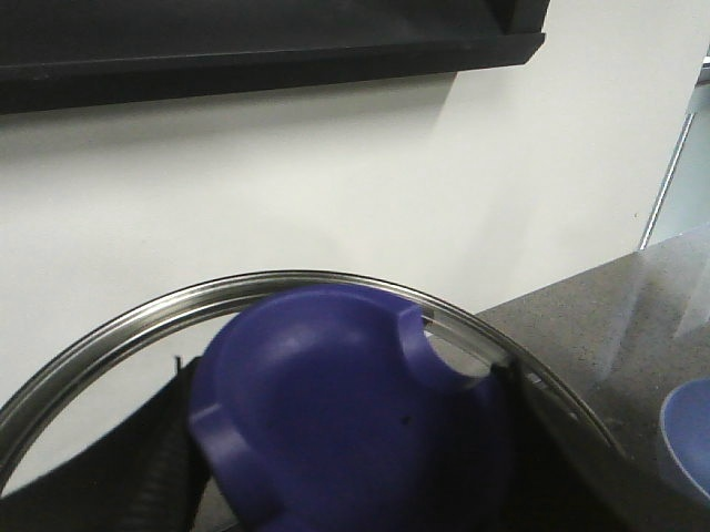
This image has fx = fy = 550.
<question>Along the camera's depth axis, how much farther is the spot at (x=546, y=93) than the spot at (x=308, y=450)?
A. 23 centimeters
B. 13 centimeters
C. 43 centimeters</question>
<answer>C</answer>
<question>From this vantage point, how far off is the spot at (x=317, y=231)?
A. 44 centimeters
B. 89 centimeters</question>
<answer>A</answer>
<question>Distance from camera to the spot at (x=243, y=71) minus distance to the spot at (x=11, y=438): what is it?
A. 9 centimeters
B. 23 centimeters
C. 14 centimeters
D. 37 centimeters</question>
<answer>C</answer>
<question>Depth to the spot at (x=354, y=280), please.
A. 13 centimeters
B. 20 centimeters</question>
<answer>B</answer>
<question>What distance is the spot at (x=134, y=476) from the camera at?
A. 7 centimeters
B. 2 centimeters
C. 14 centimeters
D. 3 centimeters</question>
<answer>A</answer>
